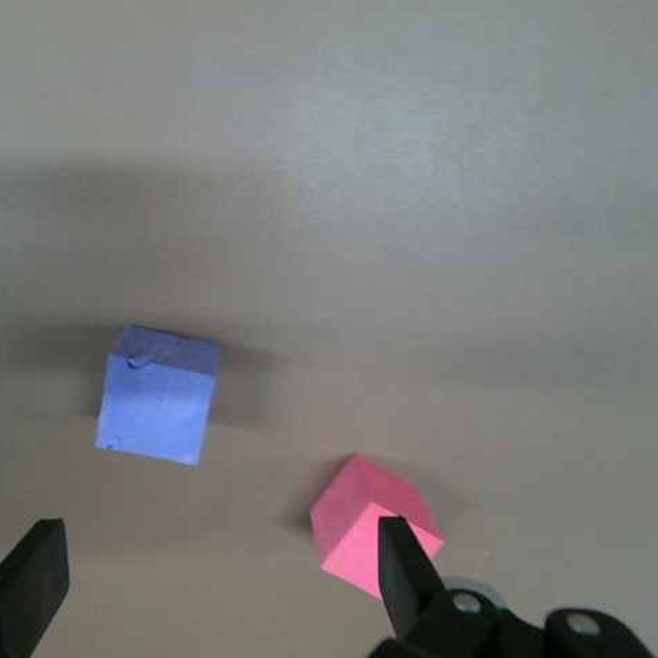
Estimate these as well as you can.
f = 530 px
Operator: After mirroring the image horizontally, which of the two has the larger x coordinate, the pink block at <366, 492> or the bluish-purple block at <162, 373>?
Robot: the bluish-purple block
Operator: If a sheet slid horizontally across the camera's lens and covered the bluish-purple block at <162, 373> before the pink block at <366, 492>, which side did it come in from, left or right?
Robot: left
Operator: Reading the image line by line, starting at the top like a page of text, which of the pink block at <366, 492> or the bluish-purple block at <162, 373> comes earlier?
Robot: the bluish-purple block
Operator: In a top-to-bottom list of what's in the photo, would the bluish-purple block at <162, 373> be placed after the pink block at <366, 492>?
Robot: no
